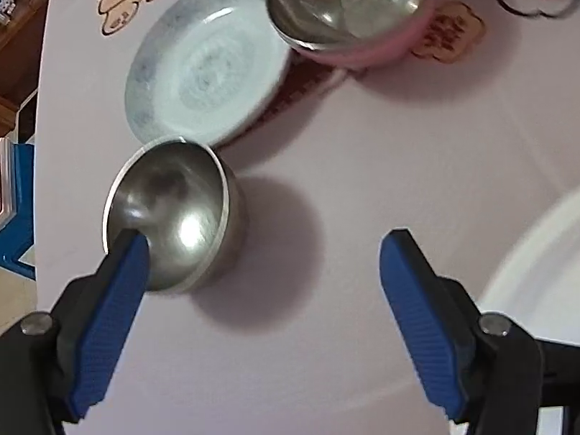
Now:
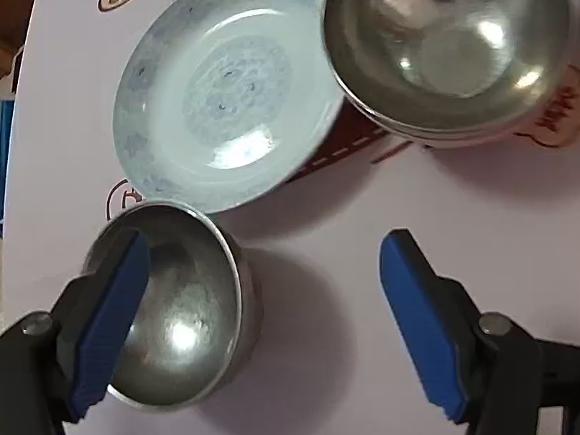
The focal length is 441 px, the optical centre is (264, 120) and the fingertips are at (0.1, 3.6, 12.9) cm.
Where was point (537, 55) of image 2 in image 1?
out of view
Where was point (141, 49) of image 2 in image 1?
[142, 51]
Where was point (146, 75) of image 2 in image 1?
[148, 70]
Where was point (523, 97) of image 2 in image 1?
[410, 20]
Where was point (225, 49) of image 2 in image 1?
[205, 42]
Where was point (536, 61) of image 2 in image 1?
out of view
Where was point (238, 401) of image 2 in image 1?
[230, 295]
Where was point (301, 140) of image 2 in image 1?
[266, 90]
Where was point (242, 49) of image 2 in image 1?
[218, 39]
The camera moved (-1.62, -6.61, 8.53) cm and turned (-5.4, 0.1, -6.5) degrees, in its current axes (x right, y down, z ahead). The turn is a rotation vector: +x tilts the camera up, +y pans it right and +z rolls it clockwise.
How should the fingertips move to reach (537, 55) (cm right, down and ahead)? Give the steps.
Same point in image 1: out of view, so can't triangulate
Depth by eye ≈ 17.0 cm
Right of the camera ≈ 12.3 cm
Down from the camera ≈ -3.0 cm
From the fingertips = (right, down, depth) - fingertips = (12.3, -3.0, 17.0) - (0.1, 3.6, 12.9) = (12.2, -6.6, 4.1) cm
If I closed now, would that point be between the fingertips? no
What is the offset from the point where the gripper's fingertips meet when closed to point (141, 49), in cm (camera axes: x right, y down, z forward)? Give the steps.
Same point in image 1: (142, 51)
Lens distortion: small
Without the rotation = (142, 51) rotated by (5.4, -0.1, 6.5) degrees = (150, -6)
Parallax in y = -6 - 49 = -55 px
Pixels from centre = -6 - 120 = -126 px
Depth = (focal length * move down - pixels from centre * move ahead) / parallax = (441 * (-6.61) - (-126) * 8.53) / (-55) = (-2915.01 - (-1074.78)) / (-55) = -1840.23 / (-55) = 33.5 cm
Right of the camera ≈ -9.7 cm
Down from the camera ≈ -5.6 cm
From the fingertips = (right, down, depth) - fingertips = (-9.7, -5.6, 33.5) - (0.1, 3.6, 12.9) = (-9.8, -9.2, 20.6) cm
If I closed now, would that point be between the fingertips? no
